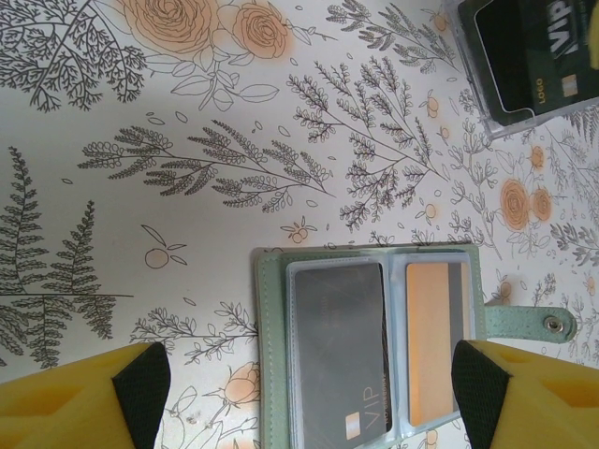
Prompt: Which would survive longer if the image were gradually cropped from the right: the dark grey card @ (337, 354) or the orange card @ (433, 346)?
Response: the dark grey card

Prompt: The dark grey card @ (337, 354) is not as close as the orange card @ (433, 346) to which side edge of the photo, left or right?
Response: right

